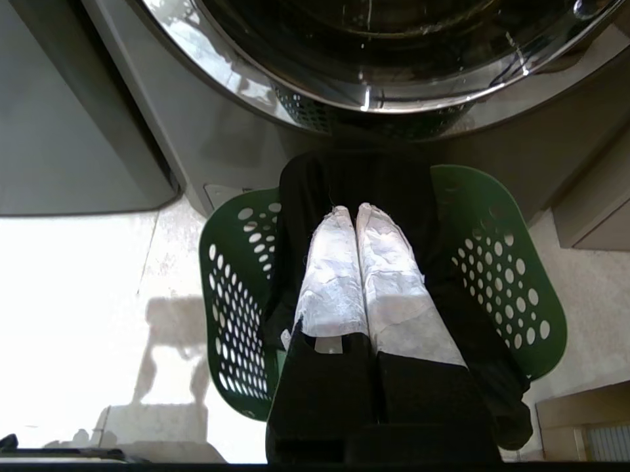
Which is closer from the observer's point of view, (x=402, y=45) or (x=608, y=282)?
(x=402, y=45)

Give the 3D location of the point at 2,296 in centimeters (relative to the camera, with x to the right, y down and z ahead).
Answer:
(-57.7, 11.2, 78.7)

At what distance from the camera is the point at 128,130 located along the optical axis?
66.2cm

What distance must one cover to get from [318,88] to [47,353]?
2.120 feet

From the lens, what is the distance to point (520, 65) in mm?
448

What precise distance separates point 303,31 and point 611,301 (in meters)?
0.717

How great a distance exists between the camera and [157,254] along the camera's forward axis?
32.10 inches

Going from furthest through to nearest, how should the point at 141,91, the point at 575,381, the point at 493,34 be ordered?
the point at 575,381, the point at 141,91, the point at 493,34

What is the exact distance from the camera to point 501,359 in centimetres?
41.5

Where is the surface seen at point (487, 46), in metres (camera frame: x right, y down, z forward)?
(0.182, -0.200, 0.447)

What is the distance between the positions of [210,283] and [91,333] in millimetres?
392

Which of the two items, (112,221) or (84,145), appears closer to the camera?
(84,145)

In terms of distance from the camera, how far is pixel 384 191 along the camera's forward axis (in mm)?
499

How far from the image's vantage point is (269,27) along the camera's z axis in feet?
1.428

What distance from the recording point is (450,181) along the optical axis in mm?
543

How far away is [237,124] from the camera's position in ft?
1.862

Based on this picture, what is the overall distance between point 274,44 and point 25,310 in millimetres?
671

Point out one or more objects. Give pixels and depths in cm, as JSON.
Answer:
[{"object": "dark clothes", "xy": [383, 190], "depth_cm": 49.8}, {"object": "green basket", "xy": [508, 281], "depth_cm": 53.4}]
